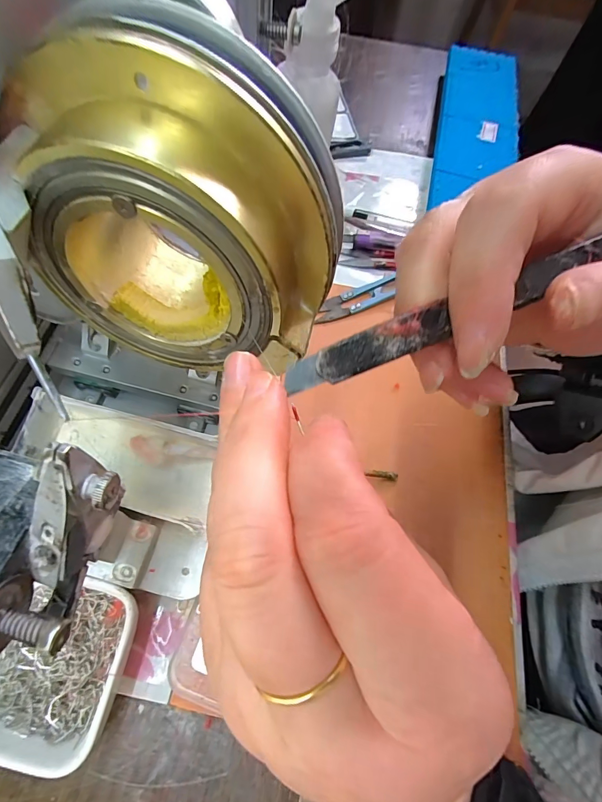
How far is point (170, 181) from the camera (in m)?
0.11
